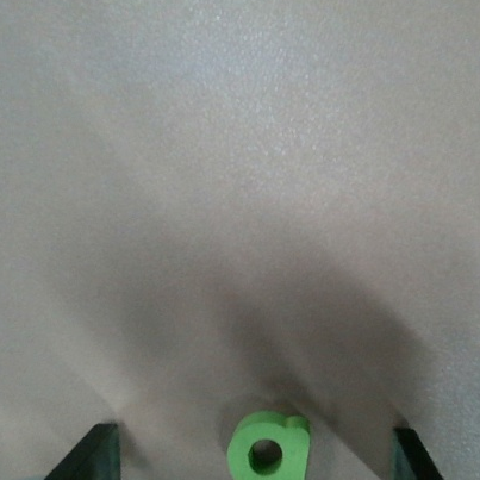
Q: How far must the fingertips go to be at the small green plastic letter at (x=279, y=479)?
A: 26 millimetres
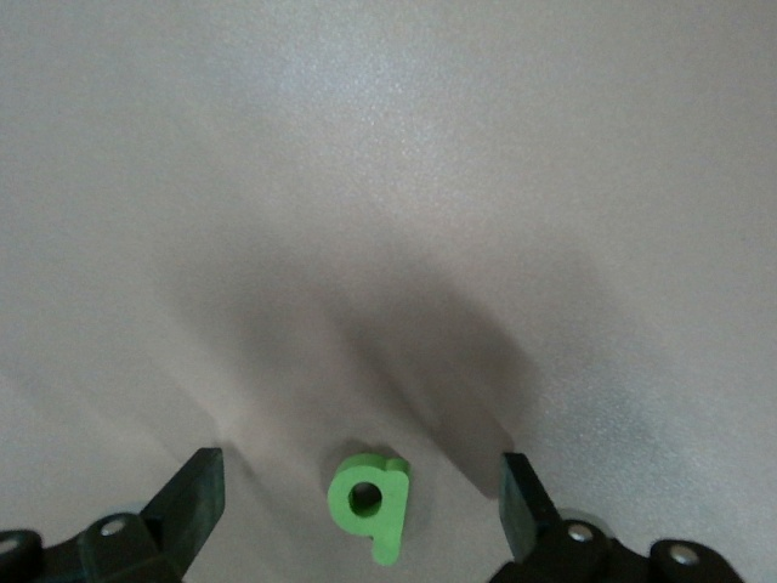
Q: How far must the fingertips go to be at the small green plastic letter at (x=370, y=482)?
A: 15 millimetres
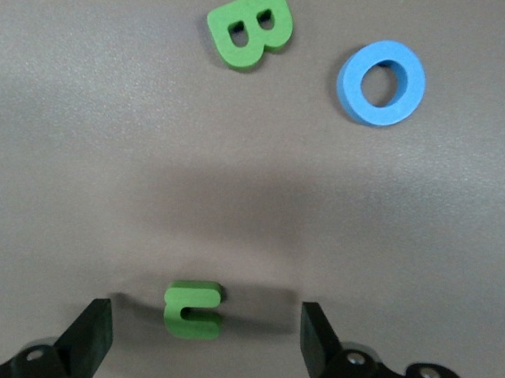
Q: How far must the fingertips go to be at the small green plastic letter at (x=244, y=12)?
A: 135 millimetres
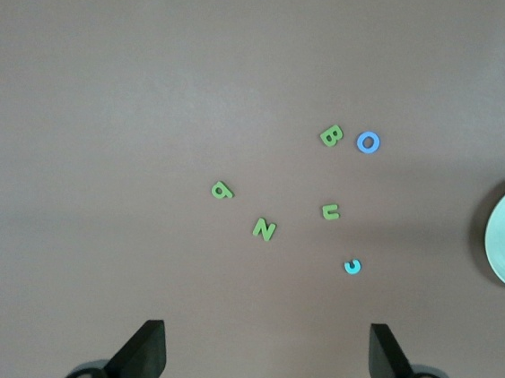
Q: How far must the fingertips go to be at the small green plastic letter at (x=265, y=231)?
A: 413 millimetres
